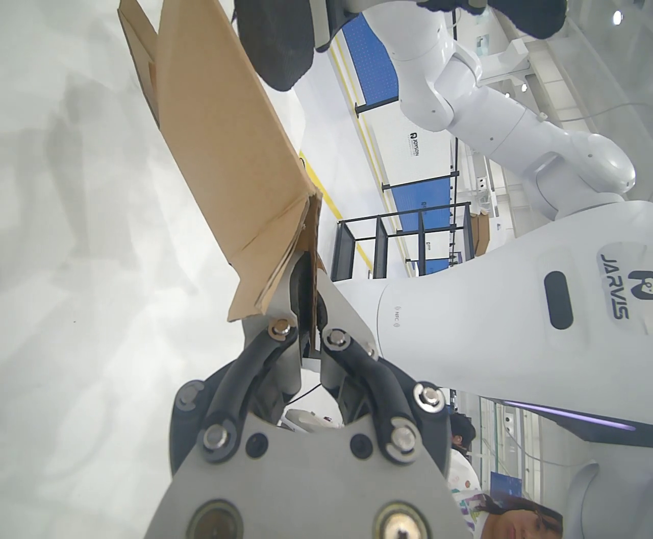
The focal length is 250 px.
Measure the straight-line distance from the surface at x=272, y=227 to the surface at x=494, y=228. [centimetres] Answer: 214.3 centimetres.
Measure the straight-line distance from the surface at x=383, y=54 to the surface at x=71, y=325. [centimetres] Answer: 337.0 centimetres.
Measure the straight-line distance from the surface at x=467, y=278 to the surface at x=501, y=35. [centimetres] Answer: 612.3 centimetres.
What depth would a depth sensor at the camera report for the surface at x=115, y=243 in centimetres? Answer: 22.0 centimetres.
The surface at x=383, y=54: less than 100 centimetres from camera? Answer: No.
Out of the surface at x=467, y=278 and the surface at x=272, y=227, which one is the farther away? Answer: The surface at x=467, y=278.
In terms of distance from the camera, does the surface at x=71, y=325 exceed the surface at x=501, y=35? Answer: No.
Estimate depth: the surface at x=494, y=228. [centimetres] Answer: 174.8 centimetres.
